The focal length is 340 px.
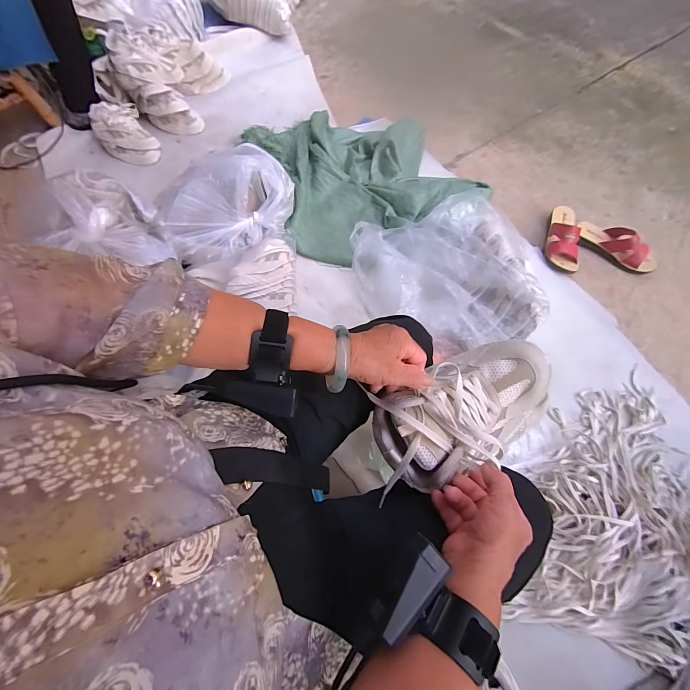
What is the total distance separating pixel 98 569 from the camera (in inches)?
5.85

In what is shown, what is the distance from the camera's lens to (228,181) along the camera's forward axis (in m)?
0.742

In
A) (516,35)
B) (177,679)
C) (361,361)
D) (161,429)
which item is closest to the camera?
(177,679)

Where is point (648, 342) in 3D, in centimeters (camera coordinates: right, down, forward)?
(81.5, -0.6, 90.3)

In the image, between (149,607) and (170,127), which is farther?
(170,127)

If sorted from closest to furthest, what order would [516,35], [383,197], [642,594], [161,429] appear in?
[161,429] → [642,594] → [383,197] → [516,35]

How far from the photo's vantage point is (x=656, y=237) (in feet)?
3.330

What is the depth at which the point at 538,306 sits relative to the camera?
0.737 m

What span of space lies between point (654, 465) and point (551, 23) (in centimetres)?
188.7

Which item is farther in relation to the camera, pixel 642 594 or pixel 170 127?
pixel 170 127

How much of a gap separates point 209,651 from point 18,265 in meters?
0.253

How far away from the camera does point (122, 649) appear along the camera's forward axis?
14.4 cm

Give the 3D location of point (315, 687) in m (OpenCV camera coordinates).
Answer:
(-0.024, 0.281, 0.275)

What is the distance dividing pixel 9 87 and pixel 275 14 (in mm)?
990

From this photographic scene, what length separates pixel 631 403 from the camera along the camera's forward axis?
2.651 ft

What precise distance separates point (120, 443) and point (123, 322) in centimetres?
10.5

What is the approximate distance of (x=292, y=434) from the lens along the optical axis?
14.81 inches

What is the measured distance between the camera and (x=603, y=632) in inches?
24.83

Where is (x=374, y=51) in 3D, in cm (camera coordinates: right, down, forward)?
(12.8, -126.4, 144.6)

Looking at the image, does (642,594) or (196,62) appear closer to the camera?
(642,594)

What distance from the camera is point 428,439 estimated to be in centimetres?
35.6

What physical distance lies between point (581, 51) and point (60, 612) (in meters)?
2.222

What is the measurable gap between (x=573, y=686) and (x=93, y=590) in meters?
0.876
